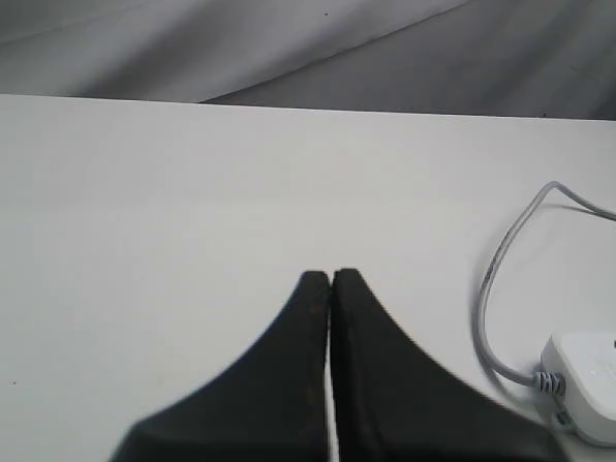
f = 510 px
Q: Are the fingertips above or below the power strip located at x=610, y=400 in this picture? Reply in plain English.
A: The fingertips appear above the power strip located at x=610, y=400 in the picture.
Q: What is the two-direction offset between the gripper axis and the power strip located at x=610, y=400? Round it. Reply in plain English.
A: 16 centimetres to the right and 14 centimetres down to line up with the power strip located at x=610, y=400.
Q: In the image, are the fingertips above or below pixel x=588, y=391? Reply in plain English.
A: The fingertips appear above pixel x=588, y=391 in the image.
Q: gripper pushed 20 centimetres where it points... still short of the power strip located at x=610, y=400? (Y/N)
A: N
